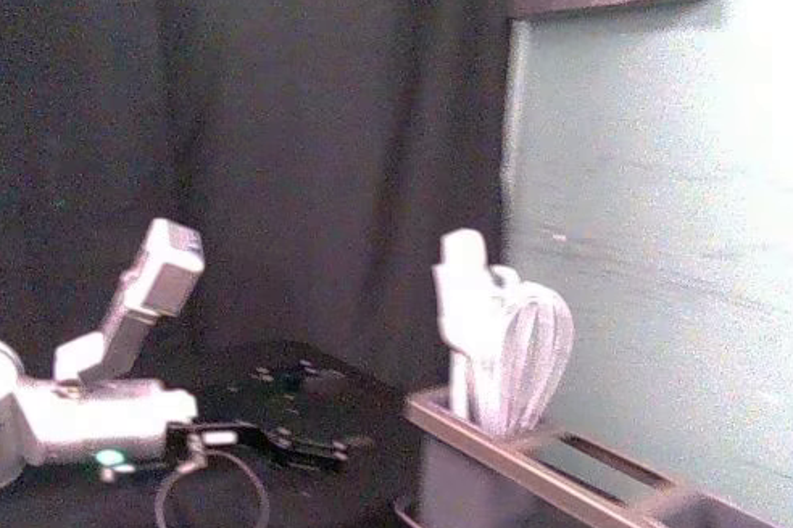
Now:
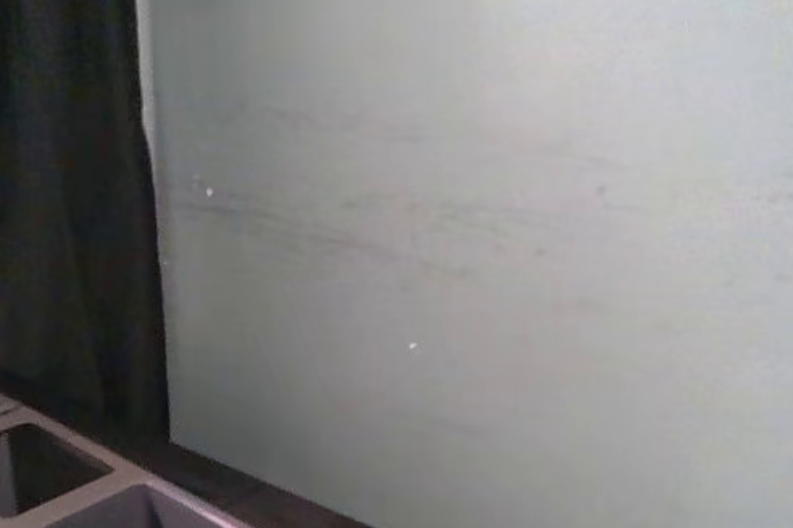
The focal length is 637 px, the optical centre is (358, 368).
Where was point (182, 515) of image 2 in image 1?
[747, 525]
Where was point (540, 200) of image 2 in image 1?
out of view
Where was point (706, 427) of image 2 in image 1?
out of view
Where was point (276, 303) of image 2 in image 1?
[615, 344]
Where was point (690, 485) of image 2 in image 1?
out of view
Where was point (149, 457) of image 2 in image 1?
hidden
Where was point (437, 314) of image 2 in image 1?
out of view
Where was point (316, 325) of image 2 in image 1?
[658, 368]
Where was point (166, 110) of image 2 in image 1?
[525, 164]
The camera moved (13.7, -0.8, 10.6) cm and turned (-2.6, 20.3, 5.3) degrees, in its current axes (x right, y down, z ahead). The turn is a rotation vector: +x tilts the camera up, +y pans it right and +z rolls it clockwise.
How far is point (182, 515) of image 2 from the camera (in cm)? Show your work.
Same point in image 1: (747, 525)
Lens distortion: small
Corrected for the turn = (747, 525) rotated by (2.6, -20.3, -5.3) degrees = (491, 454)
Shift in x = 491 - 182 = 309 px
Pixels from centre = 491 - 358 = 133 px
Depth = (focal length × move right - pixels from centre × move ahead) / shift = (637 × 13.7 - 133 × 10.6) / 309 = (8726.9 - 1409.8) / 309 = 7317.1 / 309 = 23.7 cm
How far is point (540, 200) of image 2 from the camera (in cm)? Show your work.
Same point in image 1: out of view, so can't triangulate
Depth ≈ 65.5 cm
